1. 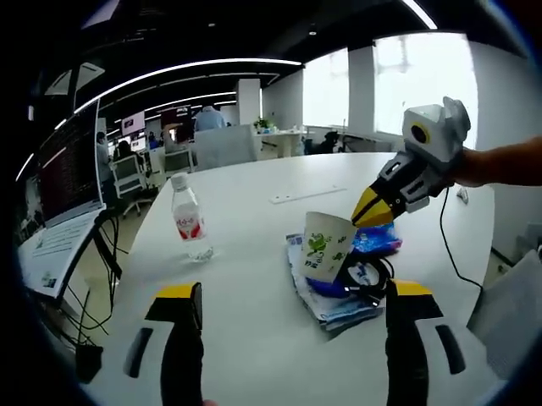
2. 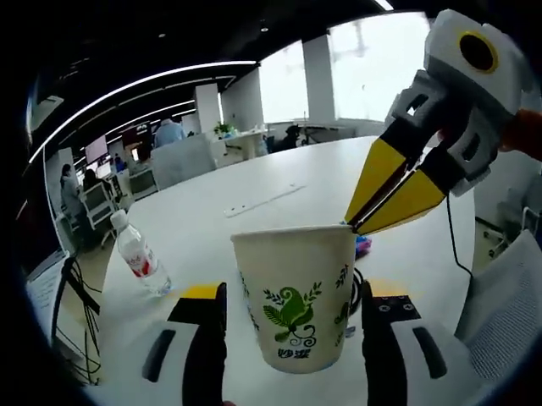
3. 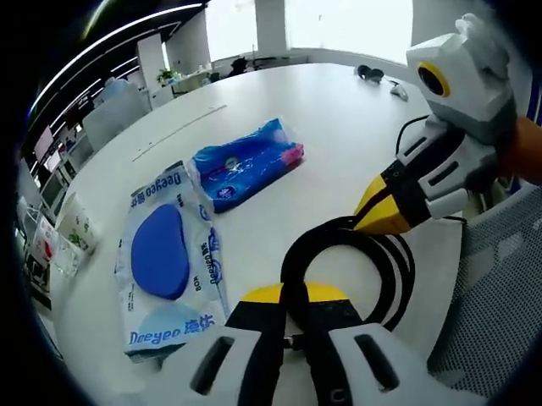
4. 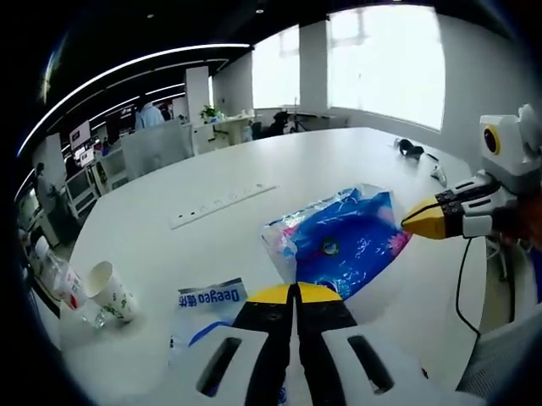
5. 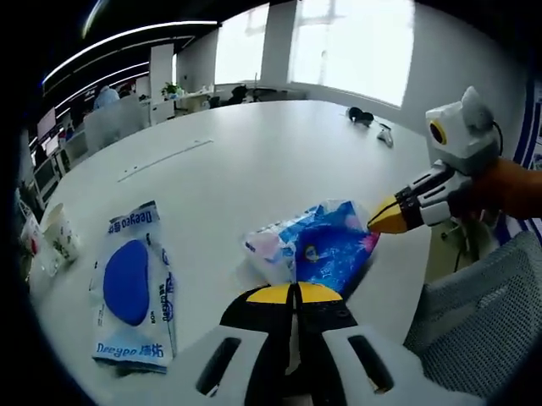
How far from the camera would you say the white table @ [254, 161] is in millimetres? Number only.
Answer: 368
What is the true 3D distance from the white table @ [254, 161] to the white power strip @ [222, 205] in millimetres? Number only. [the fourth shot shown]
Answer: 322
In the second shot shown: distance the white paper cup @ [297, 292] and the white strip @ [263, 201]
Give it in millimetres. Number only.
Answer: 495
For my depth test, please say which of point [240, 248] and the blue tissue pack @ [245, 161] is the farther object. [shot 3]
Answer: blue tissue pack @ [245, 161]
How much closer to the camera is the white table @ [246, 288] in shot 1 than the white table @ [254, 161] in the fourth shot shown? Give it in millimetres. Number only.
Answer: 412
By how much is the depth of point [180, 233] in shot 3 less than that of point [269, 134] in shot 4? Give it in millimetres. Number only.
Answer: 2272
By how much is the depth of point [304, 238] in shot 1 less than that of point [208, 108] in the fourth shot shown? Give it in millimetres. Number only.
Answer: 2575
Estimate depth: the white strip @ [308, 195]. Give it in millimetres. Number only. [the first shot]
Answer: 598
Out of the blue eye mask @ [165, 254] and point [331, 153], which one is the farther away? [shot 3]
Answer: point [331, 153]
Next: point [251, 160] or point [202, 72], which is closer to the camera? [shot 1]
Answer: point [251, 160]
